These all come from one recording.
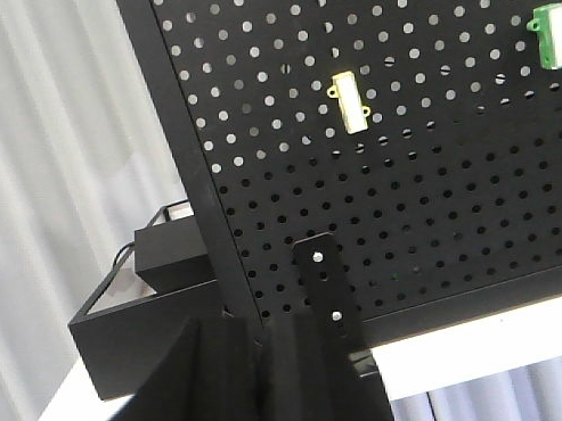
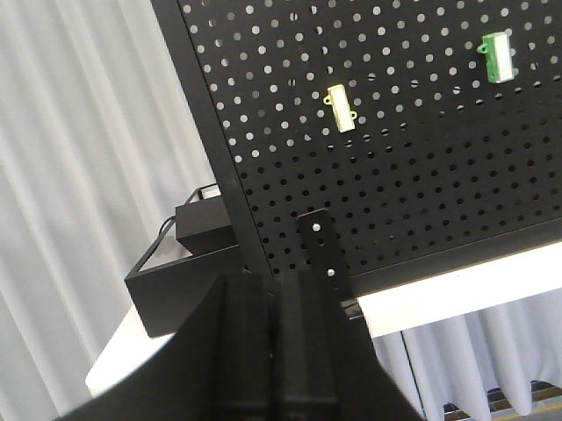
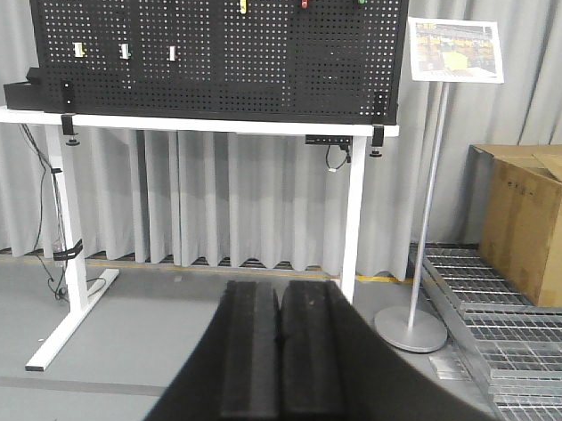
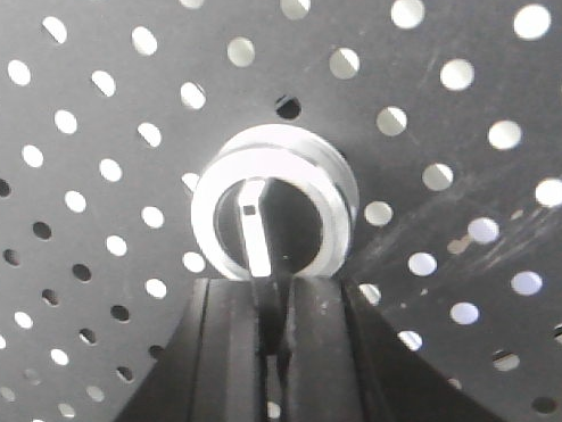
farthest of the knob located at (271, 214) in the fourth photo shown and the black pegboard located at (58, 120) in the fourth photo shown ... black pegboard
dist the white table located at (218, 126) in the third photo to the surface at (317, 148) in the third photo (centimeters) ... 80.5
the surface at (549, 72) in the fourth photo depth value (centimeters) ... 11.7
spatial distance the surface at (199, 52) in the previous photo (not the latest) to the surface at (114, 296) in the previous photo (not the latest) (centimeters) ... 121.4
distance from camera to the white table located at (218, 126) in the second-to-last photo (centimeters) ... 123.7
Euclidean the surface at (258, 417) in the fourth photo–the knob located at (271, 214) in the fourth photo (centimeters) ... 4.9
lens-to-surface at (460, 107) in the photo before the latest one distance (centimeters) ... 200.7
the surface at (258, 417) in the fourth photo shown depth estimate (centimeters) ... 7.9
